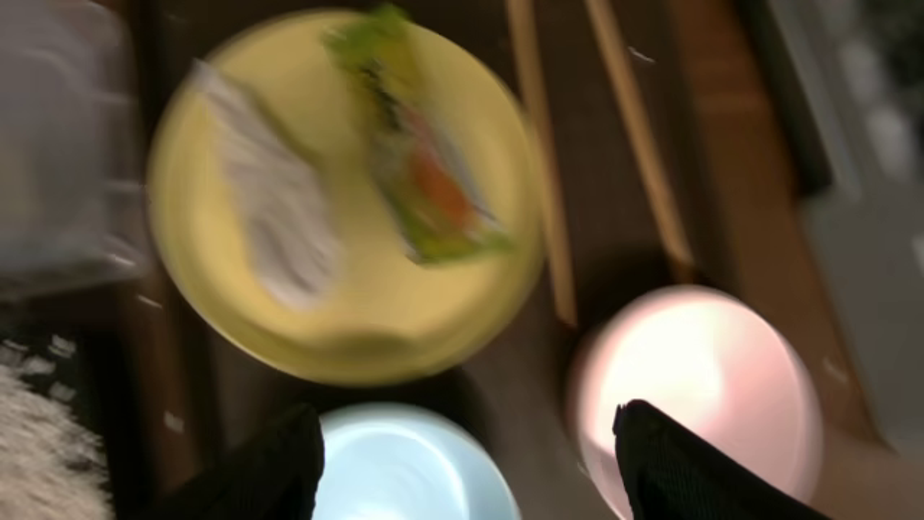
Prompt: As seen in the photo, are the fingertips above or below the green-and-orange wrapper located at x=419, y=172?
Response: Below.

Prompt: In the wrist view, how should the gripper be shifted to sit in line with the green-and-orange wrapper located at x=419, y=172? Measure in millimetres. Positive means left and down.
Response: (24, -6)

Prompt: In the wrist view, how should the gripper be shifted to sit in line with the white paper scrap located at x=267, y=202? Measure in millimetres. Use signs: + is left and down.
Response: (91, -1)

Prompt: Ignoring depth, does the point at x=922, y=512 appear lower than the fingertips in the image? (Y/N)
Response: Y.

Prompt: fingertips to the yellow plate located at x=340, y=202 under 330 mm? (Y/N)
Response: Y.

